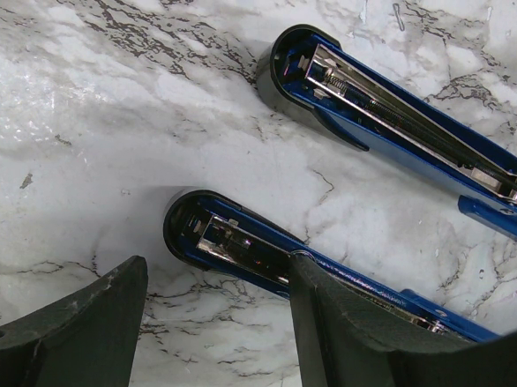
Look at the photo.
1. How far away does the stapler at column 318, row 85 sit from the point where this was shot?
[A] 7.8 centimetres
[B] 13.7 centimetres
B
2. Which way is the stapler at column 318, row 85 from the fingertips, left or right, and how far?
[A] right 3.7 centimetres
[B] left 3.7 centimetres
A
